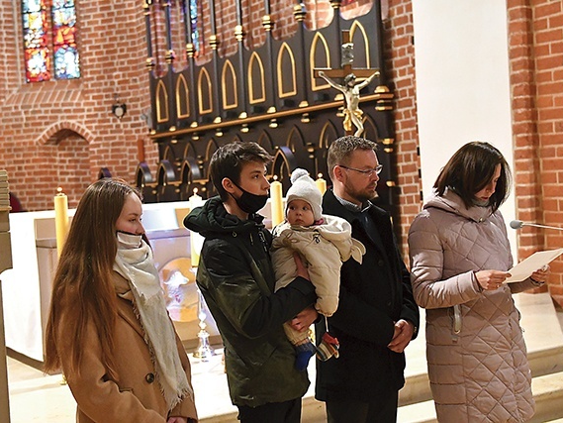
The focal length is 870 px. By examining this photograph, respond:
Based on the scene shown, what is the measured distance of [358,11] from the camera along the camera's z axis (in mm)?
8763

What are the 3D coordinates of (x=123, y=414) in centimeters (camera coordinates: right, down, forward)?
(-42, 54, 232)

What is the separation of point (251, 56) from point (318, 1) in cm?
97

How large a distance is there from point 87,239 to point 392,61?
606cm

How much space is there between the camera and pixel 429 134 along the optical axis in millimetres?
7458

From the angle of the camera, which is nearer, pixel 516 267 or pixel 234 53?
pixel 516 267

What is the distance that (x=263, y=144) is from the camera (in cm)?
964

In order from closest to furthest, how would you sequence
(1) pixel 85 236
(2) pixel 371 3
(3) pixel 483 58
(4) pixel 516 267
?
(1) pixel 85 236 < (4) pixel 516 267 < (3) pixel 483 58 < (2) pixel 371 3

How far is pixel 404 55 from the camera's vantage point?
7932 millimetres

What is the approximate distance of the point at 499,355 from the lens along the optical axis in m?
3.06

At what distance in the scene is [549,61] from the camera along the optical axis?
6.53m

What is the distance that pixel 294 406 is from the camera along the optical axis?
9.01 ft

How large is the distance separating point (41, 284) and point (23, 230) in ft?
1.47

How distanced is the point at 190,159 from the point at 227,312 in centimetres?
813

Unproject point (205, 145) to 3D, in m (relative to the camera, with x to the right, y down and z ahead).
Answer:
(-0.96, -0.84, 10.94)

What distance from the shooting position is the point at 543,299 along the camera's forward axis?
21.1 feet

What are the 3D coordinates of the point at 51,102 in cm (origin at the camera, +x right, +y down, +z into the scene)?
(-357, -169, 1345)

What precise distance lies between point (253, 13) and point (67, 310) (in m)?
8.67

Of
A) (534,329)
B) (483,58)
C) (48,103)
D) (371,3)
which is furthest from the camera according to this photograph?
(48,103)

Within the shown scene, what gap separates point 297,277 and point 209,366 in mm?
2440

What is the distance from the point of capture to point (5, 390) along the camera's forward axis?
246 cm

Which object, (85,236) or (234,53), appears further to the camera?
(234,53)
